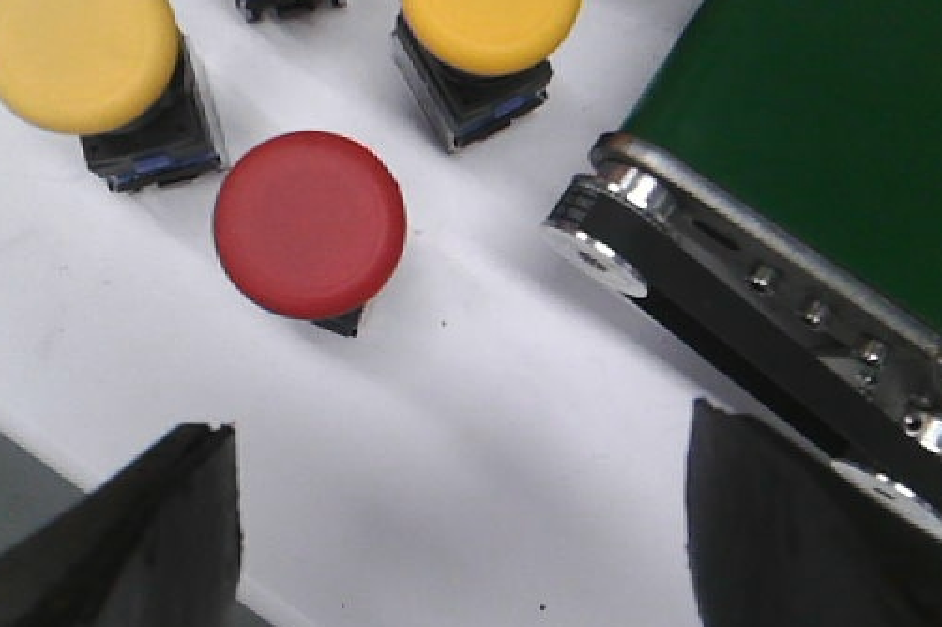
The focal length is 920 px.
Is the breadth of the red button at x=312, y=209 smaller than 3 in?
1. Yes
2. No
Answer: 1
How much distance separates the camera from the yellow button at x=77, y=30?
1. 25.5 in
2. 16.7 in
3. 11.0 in
4. 7.2 in
Answer: 4
What's the distance between the yellow button at x=77, y=30 and the red button at x=312, y=209?
1. 2.3 in
2. 1.4 in
Answer: 1
